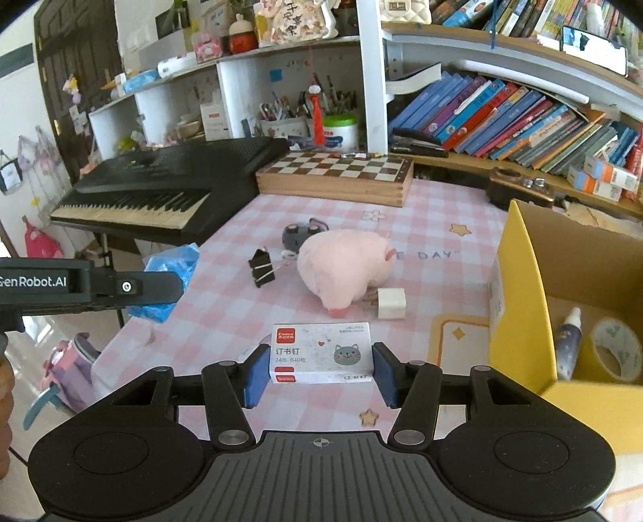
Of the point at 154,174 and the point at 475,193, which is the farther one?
the point at 154,174

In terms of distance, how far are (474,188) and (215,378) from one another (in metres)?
0.617

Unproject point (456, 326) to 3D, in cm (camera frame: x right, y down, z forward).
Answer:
(14.2, 5.3, 29.6)

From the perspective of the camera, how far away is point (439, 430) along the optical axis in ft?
0.701

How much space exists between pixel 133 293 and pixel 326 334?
9.5cm

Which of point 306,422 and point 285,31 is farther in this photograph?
point 285,31

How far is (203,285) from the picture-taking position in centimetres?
38.4

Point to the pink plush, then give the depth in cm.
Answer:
(346,261), 29.7 cm

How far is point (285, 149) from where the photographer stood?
670 mm

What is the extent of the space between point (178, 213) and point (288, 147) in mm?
312

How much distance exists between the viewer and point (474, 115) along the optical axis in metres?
0.523

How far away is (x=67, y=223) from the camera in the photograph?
0.707 metres

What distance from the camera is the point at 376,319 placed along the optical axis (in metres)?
0.315

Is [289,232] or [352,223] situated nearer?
[289,232]

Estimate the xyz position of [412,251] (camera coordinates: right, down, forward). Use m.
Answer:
(0.123, -0.036, 0.401)

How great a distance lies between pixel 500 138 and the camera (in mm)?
528

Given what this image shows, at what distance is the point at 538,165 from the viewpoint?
1.703 feet

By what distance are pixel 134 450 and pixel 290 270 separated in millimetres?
350
